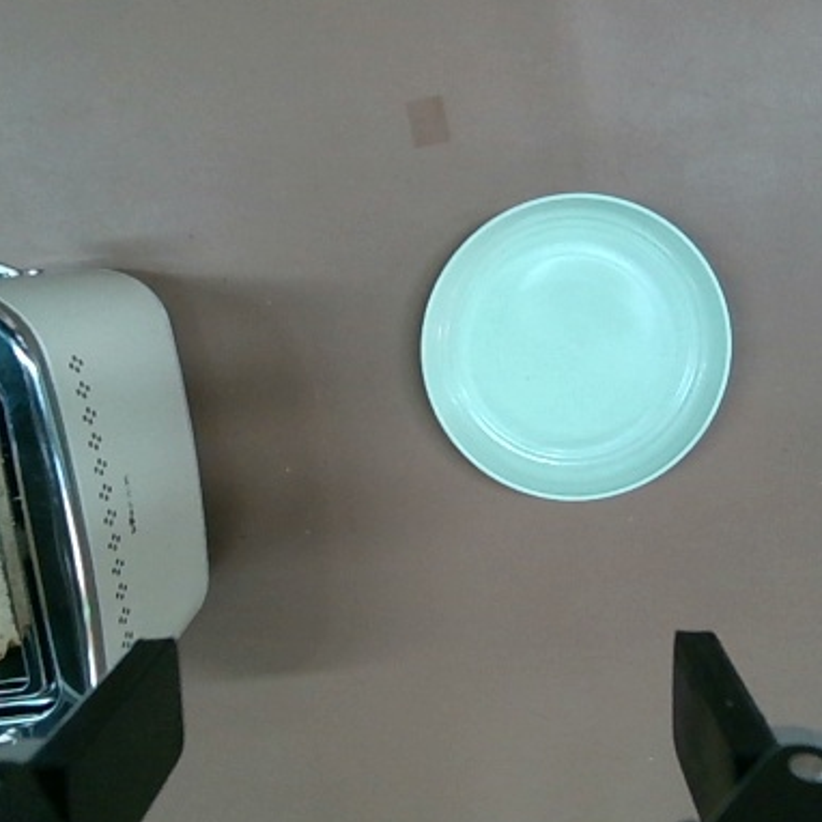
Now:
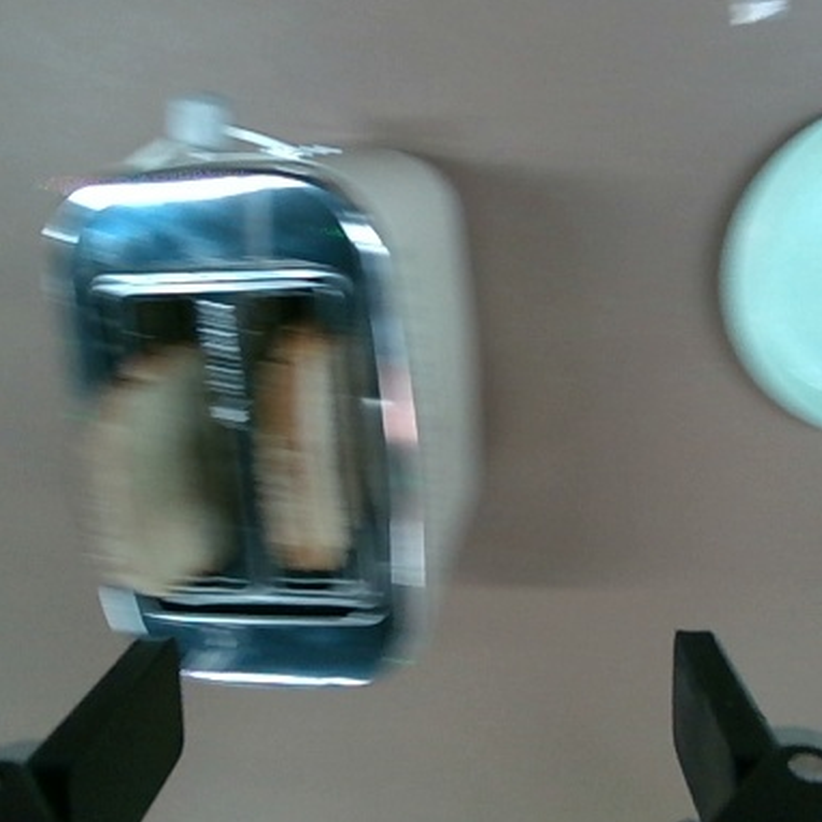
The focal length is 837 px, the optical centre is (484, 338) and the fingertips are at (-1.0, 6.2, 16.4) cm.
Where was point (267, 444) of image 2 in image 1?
out of view
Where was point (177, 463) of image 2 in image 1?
out of view
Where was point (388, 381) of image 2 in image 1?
[51, 481]
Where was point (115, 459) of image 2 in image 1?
out of view
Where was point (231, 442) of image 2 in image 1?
out of view
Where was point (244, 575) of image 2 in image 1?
out of view
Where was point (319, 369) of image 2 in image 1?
out of view
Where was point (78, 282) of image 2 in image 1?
out of view
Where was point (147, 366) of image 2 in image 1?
out of view
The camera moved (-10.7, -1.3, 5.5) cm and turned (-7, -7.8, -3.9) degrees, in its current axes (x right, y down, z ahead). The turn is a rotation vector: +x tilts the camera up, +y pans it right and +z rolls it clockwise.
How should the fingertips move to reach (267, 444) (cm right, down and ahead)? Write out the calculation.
Match in image 1: out of view, so can't triangulate
Depth by eye: about 35.9 cm
Right of the camera = (x - centre x) * depth / focal length = (267 - 484) * 35.9 / 837 = -9.3 cm
Down from the camera = (y - centre y) * depth / focal length = (444 - 338) * 35.9 / 837 = 4.5 cm
From the fingertips = (right, down, depth) - fingertips = (-9.3, 4.5, 35.9) - (-1.0, 6.2, 16.4) = (-8.3, -1.7, 19.5) cm
Would the fingertips close on that exact spot? no
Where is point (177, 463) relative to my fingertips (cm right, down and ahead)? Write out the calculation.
Match in image 1: out of view, so can't triangulate
Depth by eye: about 36.5 cm
Right of the camera = (x - centre x) * depth / focal length = (177 - 484) * 36.5 / 837 = -13.4 cm
Down from the camera = (y - centre y) * depth / focal length = (463 - 338) * 36.5 / 837 = 5.5 cm
From the fingertips = (right, down, depth) - fingertips = (-13.4, 5.5, 36.5) - (-1.0, 6.2, 16.4) = (-12.4, -0.7, 20.1) cm
Would the fingertips close on that exact spot? no
